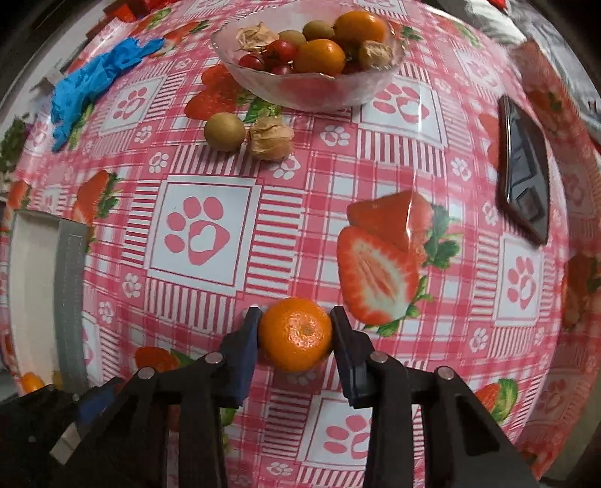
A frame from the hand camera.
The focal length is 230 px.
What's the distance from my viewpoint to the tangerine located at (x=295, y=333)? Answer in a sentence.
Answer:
The camera sees the tangerine located at (x=295, y=333) at a depth of 10 cm.
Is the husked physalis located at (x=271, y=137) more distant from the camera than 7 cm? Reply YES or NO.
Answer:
YES.
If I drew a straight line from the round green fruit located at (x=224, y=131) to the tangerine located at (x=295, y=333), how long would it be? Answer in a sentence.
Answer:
The vector from the round green fruit located at (x=224, y=131) to the tangerine located at (x=295, y=333) has a length of 12 cm.
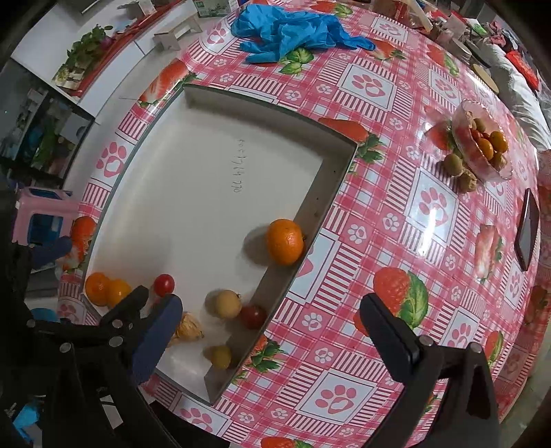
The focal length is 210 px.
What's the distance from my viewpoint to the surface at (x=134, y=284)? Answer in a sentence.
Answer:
The camera sees the surface at (x=134, y=284) at a depth of 21 cm.
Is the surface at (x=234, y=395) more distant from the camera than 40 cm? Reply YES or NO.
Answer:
NO.
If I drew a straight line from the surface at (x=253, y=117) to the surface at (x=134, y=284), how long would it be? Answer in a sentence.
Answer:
The vector from the surface at (x=253, y=117) to the surface at (x=134, y=284) has a length of 24 cm.
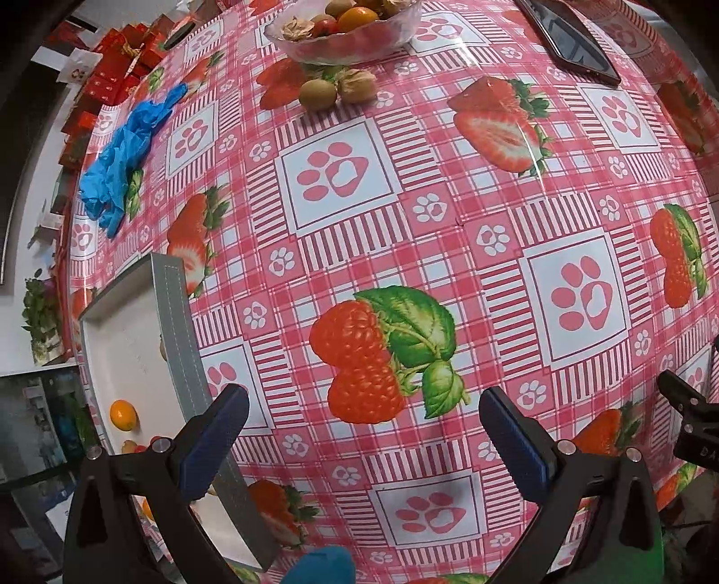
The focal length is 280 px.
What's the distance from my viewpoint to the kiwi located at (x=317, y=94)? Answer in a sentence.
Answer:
The camera sees the kiwi located at (x=317, y=94) at a depth of 15 cm.
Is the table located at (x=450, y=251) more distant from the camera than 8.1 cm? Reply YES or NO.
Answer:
YES.
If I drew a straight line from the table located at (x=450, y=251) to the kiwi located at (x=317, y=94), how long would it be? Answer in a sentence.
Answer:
The vector from the table located at (x=450, y=251) to the kiwi located at (x=317, y=94) has a length of 14 cm.
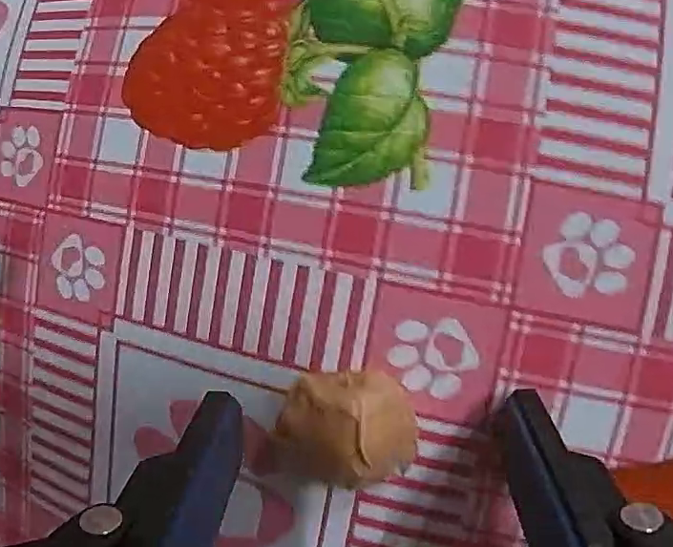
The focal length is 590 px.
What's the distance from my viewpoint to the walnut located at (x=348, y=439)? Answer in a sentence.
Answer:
The camera sees the walnut located at (x=348, y=439) at a depth of 12 cm.
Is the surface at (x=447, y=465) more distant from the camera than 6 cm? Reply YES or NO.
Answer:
YES.
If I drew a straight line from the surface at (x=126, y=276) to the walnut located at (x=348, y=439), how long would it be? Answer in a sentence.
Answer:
The vector from the surface at (x=126, y=276) to the walnut located at (x=348, y=439) has a length of 7 cm.
